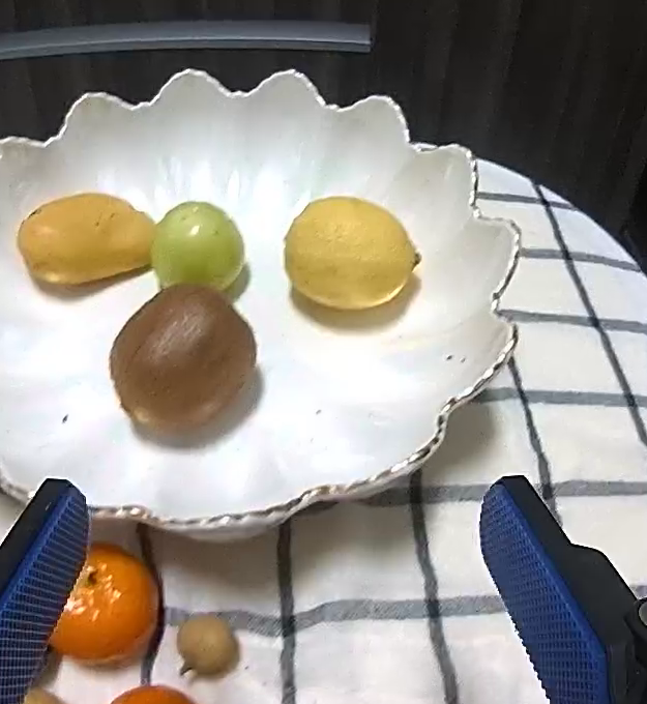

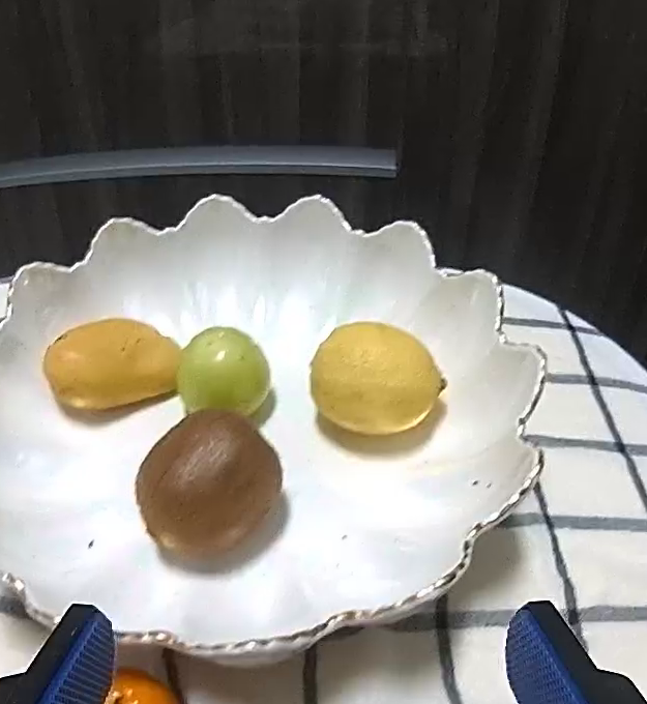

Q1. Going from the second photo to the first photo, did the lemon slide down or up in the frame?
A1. up

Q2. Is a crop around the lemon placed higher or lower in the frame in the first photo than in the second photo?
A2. higher

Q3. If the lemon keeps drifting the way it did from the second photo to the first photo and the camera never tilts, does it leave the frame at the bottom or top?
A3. top

